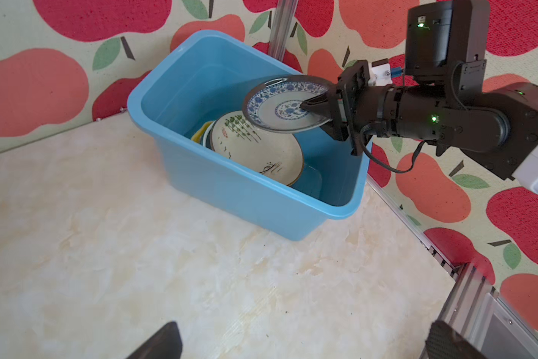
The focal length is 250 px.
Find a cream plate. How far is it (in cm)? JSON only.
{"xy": [262, 153], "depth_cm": 49.8}
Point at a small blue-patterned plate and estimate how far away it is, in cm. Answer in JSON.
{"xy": [278, 105], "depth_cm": 41.1}
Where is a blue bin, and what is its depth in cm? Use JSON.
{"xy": [247, 196], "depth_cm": 39.4}
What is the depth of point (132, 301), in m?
0.376
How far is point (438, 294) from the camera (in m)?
0.554
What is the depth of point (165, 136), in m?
0.314
